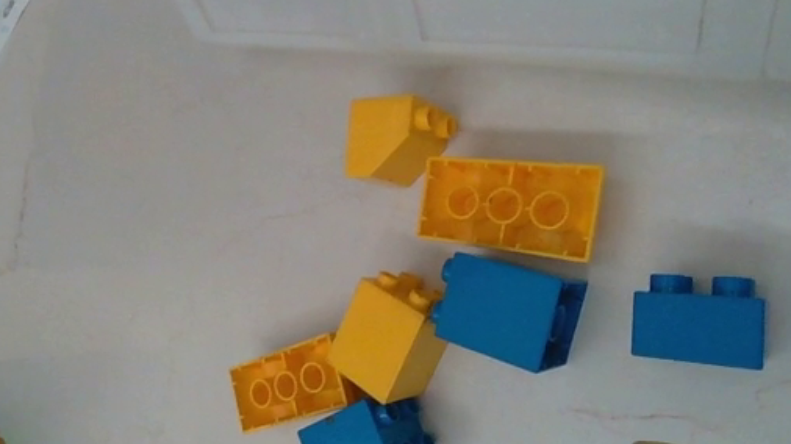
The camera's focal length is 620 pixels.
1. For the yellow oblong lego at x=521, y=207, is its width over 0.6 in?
yes
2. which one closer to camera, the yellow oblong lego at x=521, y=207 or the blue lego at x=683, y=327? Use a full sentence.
The yellow oblong lego at x=521, y=207 and the blue lego at x=683, y=327 differ in depth, and the closer of them is the blue lego.
